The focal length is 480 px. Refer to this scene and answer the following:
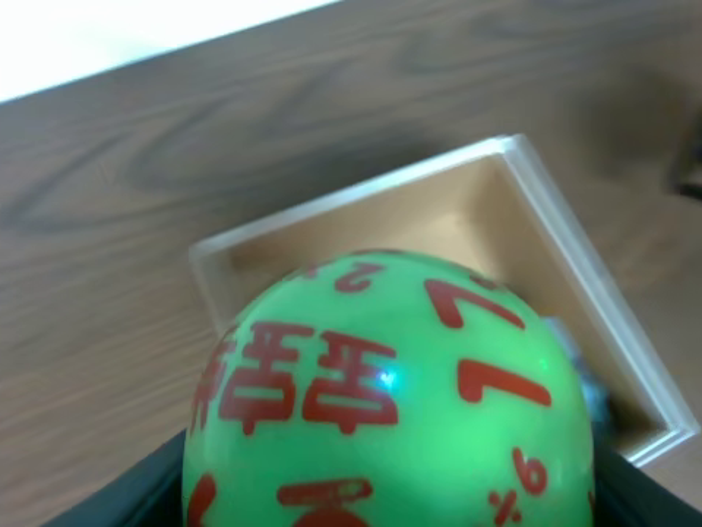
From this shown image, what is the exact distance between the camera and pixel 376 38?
0.430 m

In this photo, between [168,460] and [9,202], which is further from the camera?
[9,202]

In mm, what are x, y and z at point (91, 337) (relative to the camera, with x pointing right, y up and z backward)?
(-175, -50, -330)

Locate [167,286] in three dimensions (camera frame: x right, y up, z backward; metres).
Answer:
(-0.130, -0.016, -0.345)

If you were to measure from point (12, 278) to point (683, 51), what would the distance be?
614mm

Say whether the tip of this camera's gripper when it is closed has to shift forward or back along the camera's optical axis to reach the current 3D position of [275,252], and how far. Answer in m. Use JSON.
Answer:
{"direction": "forward", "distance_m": 0.191}

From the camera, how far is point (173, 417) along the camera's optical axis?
0.315 m

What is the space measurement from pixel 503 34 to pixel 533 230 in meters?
0.261

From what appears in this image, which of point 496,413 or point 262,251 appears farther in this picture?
point 262,251

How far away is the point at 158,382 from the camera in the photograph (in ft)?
1.057

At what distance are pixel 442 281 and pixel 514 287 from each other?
27.7 cm

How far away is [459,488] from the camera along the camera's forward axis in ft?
0.168

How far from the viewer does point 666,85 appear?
1.413 ft

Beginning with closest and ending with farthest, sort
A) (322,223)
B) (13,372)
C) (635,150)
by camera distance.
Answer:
(322,223) < (13,372) < (635,150)

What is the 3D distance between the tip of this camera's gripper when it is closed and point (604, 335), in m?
0.202

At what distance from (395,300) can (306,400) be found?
0.017 meters

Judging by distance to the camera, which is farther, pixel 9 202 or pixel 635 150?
pixel 635 150

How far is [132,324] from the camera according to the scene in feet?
1.097

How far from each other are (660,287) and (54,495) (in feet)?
1.468

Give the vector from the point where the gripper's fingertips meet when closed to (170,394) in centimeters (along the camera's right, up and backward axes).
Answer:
(-12.4, -5.3, -22.5)

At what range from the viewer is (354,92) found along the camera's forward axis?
0.409 metres

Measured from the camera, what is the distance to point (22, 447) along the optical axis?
1.004 feet

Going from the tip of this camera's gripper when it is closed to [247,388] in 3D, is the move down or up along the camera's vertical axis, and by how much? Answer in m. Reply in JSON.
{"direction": "up", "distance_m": 0.018}

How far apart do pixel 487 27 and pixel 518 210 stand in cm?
25.4

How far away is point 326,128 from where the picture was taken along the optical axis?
0.396 meters

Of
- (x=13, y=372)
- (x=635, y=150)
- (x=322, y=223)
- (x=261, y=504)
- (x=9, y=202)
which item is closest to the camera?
(x=261, y=504)

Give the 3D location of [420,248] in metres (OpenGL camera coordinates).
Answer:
(0.053, 0.012, -0.359)
